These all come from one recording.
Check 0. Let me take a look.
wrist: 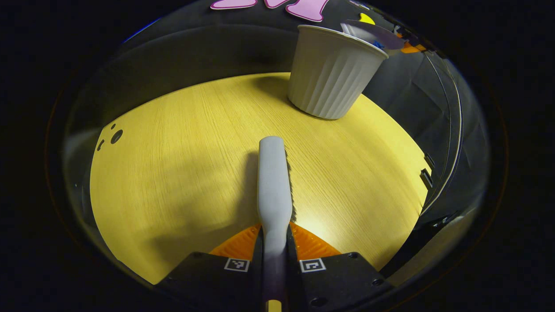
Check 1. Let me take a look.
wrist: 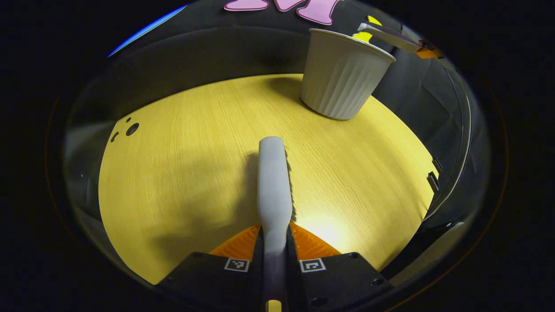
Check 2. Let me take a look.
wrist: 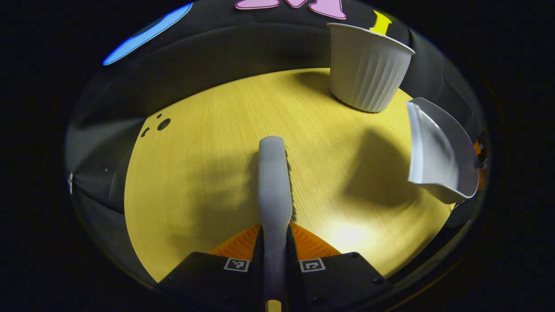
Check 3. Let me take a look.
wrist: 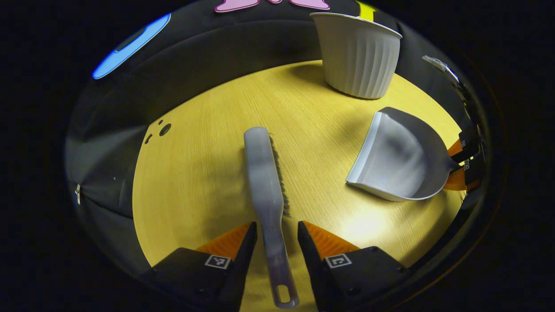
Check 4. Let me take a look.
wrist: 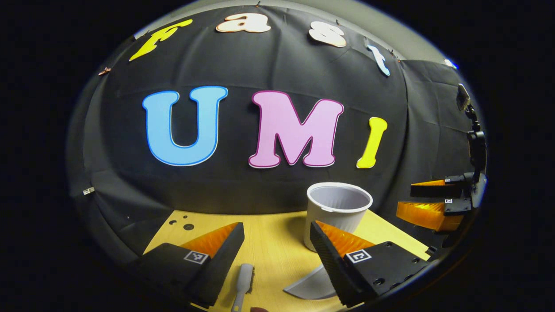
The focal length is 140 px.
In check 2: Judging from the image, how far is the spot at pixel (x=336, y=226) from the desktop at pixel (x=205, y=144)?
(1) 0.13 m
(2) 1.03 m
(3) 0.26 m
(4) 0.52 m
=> 3
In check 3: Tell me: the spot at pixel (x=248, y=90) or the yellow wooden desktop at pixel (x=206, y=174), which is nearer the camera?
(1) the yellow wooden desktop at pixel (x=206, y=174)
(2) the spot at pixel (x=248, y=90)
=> 1
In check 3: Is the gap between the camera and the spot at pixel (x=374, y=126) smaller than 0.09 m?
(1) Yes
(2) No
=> 2
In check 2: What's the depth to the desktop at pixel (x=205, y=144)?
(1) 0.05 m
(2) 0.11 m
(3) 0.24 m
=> 3
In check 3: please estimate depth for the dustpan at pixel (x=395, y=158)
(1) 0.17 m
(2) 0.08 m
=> 1
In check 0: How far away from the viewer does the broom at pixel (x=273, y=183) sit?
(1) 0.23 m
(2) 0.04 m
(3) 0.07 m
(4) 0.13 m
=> 4
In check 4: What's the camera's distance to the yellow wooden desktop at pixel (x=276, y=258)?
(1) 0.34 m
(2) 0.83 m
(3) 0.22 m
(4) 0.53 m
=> 1
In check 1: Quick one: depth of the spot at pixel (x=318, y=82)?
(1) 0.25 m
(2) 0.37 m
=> 1
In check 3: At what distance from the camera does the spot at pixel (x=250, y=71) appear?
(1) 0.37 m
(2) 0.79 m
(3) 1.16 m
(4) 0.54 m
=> 1
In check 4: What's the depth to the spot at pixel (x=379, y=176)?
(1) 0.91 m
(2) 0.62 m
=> 2
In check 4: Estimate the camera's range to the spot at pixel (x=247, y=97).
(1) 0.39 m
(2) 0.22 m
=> 1
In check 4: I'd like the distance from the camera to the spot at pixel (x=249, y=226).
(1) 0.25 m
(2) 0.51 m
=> 2
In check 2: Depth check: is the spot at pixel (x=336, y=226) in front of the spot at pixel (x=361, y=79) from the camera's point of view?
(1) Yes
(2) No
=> 1
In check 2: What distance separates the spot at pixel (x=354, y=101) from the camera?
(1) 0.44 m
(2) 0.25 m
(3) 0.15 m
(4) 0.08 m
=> 2
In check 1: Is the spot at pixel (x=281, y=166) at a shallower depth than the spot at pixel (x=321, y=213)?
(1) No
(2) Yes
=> 2
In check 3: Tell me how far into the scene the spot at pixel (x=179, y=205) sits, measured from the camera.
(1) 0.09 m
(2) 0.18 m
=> 2
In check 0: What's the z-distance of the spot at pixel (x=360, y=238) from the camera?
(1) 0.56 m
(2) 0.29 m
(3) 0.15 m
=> 3
